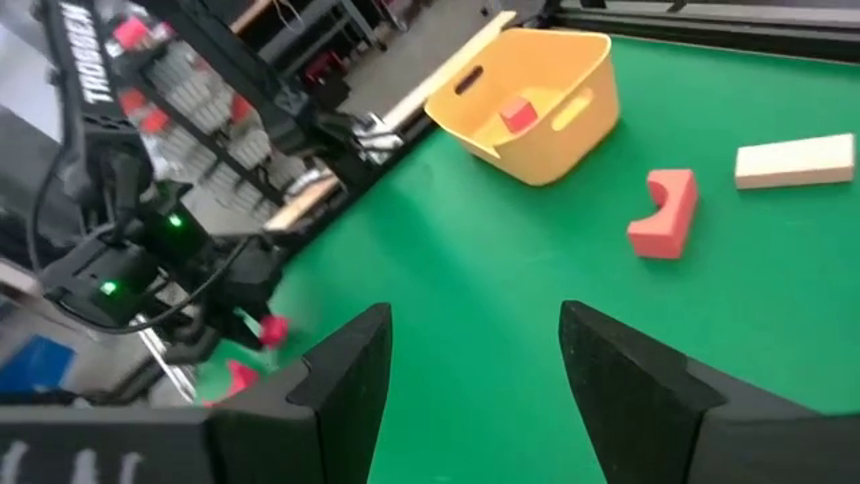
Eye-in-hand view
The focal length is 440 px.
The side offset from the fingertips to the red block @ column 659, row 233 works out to 6 in right.
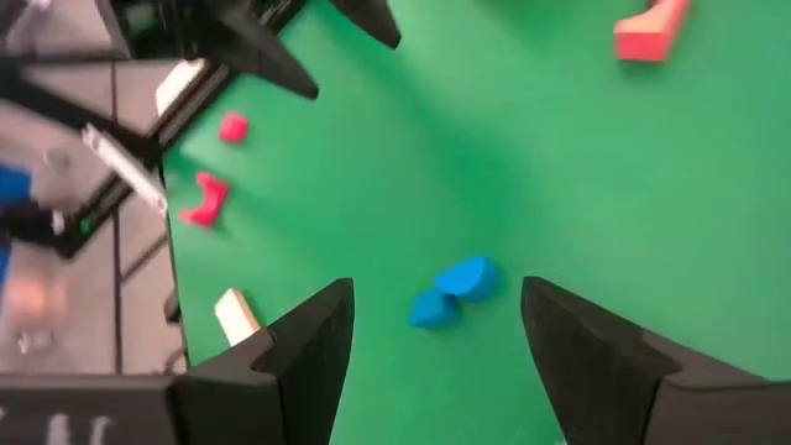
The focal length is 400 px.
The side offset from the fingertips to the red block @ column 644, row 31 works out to 6 in right.
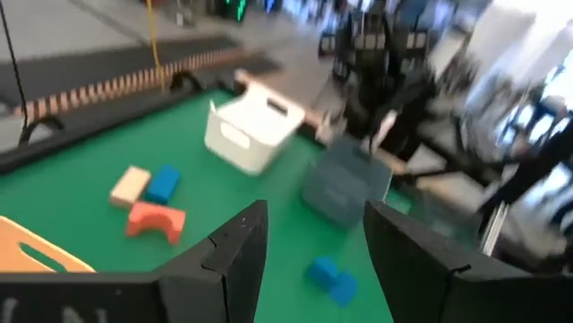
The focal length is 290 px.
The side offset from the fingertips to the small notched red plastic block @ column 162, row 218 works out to 7 in left.
